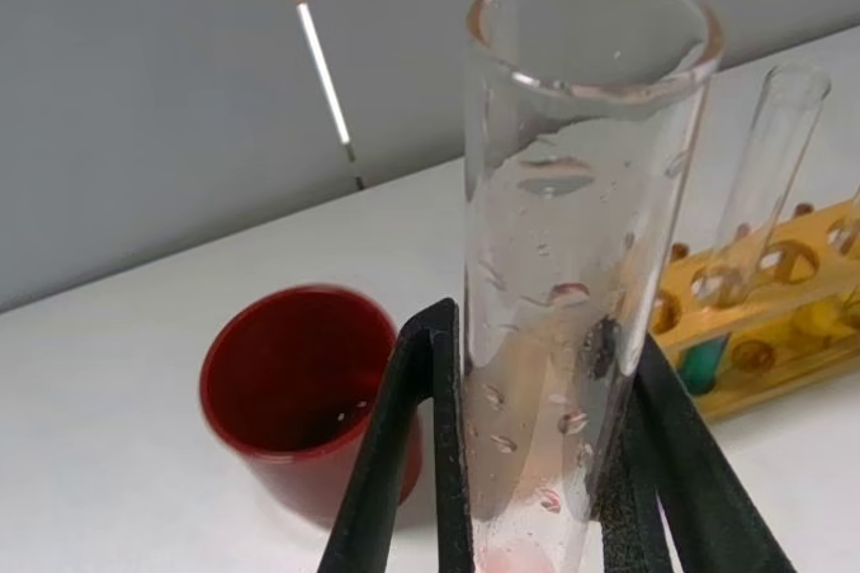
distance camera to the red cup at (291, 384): 0.380 meters
